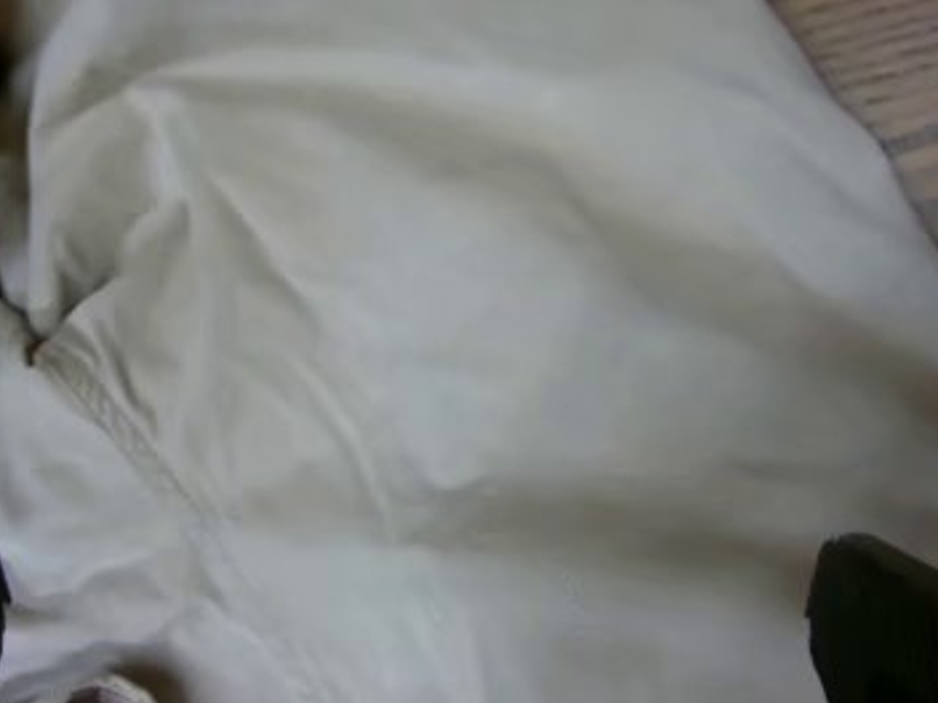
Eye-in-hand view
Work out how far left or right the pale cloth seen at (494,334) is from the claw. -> 24 mm to the right
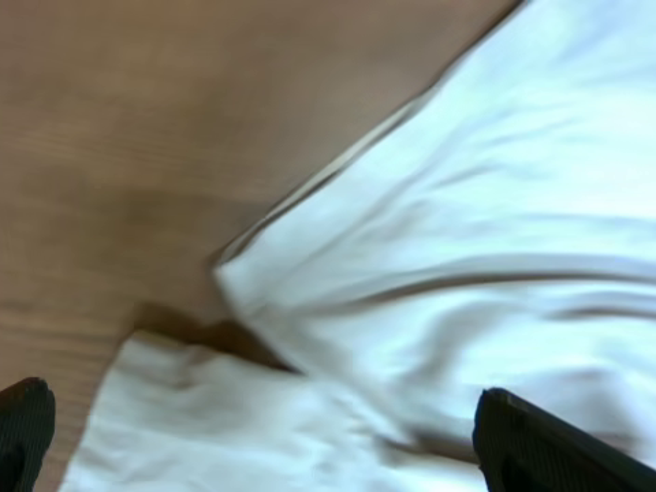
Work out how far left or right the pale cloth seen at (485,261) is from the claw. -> 115 mm to the right
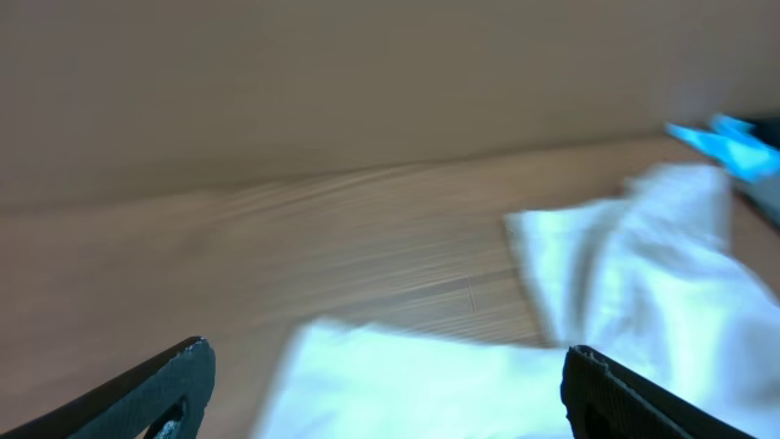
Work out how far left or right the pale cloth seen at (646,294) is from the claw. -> 272 mm to the right
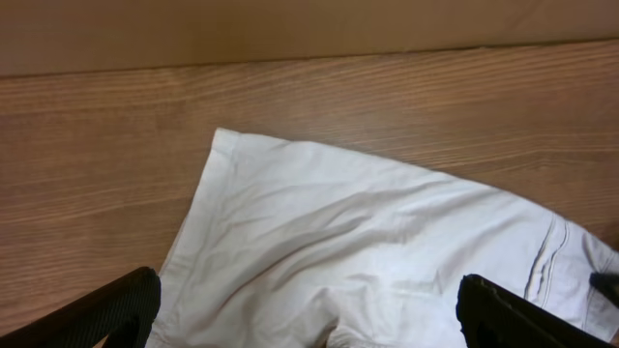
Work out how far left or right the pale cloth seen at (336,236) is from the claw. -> 30 mm to the right
